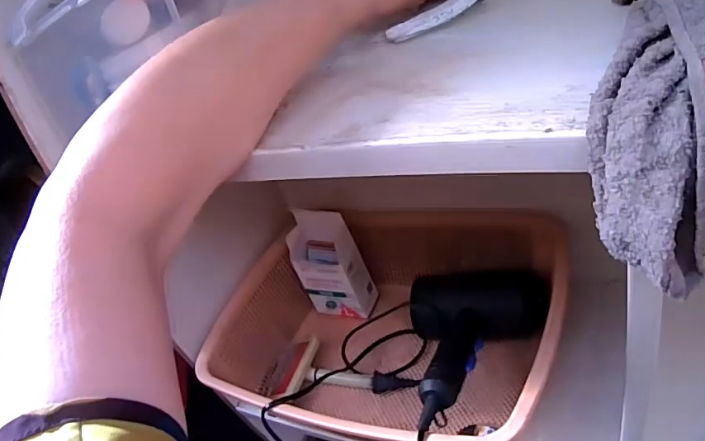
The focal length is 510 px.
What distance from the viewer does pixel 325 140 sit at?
251mm

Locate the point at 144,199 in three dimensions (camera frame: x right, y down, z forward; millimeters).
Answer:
(-93, -9, 212)

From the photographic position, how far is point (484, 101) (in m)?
0.228

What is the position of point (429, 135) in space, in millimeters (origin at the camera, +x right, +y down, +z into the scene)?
(33, -38, 220)

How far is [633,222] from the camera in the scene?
6.33 inches

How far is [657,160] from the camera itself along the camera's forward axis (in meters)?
0.150

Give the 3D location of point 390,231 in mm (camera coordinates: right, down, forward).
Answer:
(49, 15, 649)

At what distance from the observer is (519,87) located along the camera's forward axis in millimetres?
230

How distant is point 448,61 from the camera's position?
286 mm

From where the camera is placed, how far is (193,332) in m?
0.552

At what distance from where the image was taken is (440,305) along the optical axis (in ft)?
1.777

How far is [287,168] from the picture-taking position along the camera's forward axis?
10.22 inches
